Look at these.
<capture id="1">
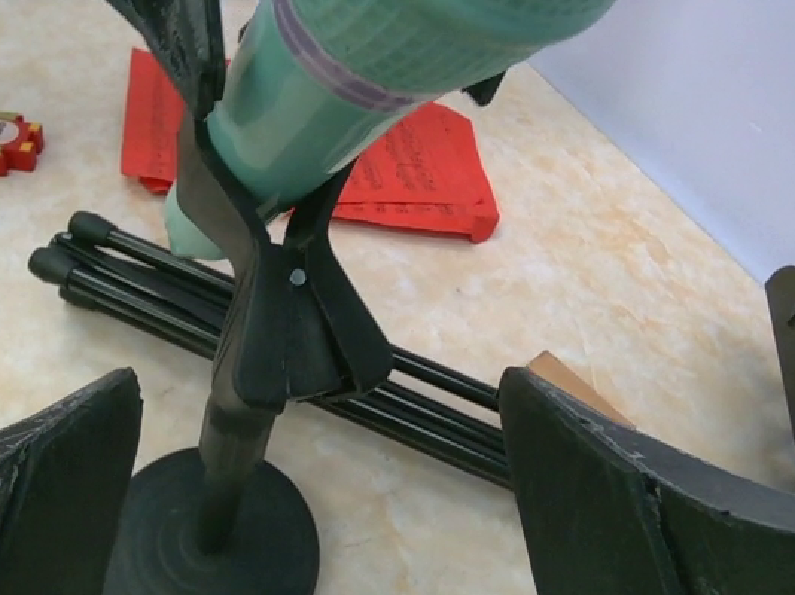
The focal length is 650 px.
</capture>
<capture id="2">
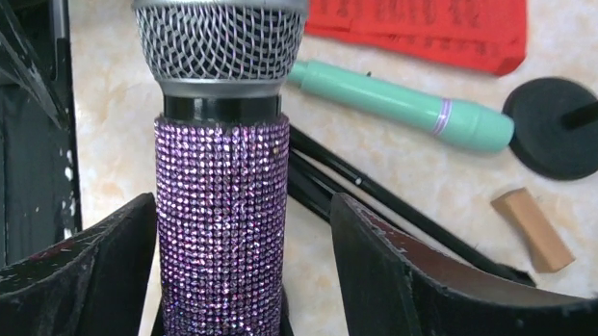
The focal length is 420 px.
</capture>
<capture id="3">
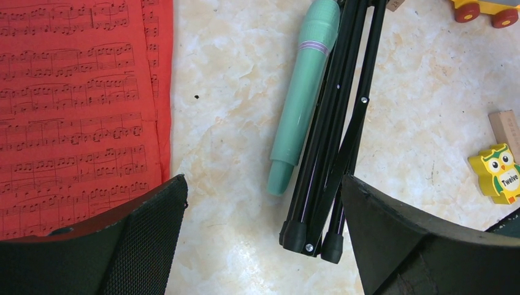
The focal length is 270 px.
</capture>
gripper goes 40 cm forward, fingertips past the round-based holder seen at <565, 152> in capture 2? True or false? true
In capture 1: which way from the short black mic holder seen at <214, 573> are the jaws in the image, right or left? right
